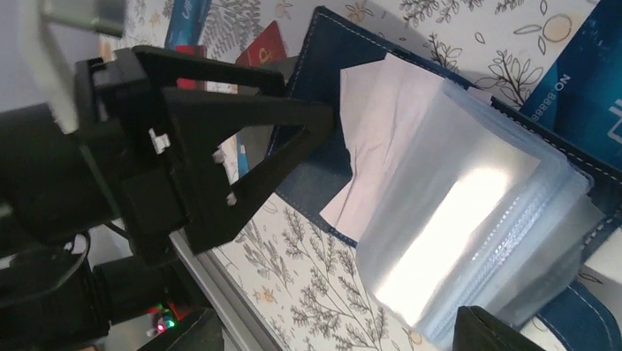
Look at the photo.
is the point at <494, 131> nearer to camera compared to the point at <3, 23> Yes.
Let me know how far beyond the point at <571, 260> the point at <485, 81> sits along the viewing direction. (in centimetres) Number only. 3
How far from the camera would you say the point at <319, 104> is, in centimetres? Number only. 18
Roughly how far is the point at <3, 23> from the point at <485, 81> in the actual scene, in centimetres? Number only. 55
